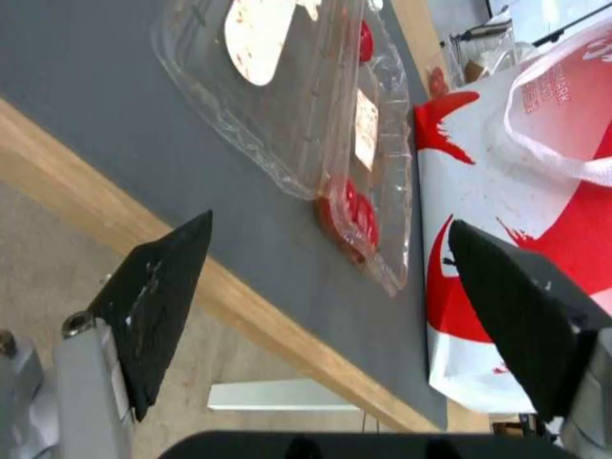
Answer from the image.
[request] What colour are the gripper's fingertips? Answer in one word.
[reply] Black
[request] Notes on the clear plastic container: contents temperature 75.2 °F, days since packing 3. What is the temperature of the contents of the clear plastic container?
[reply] 75.2 °F
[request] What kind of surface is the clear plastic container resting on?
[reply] A dark grey tabletop with a wooden edge
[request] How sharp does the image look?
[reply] The image is somewhat soft and lacks fine detail.
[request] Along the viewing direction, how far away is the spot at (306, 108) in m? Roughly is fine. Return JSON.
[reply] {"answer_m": 0.22}
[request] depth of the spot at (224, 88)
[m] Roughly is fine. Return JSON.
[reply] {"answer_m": 0.16}
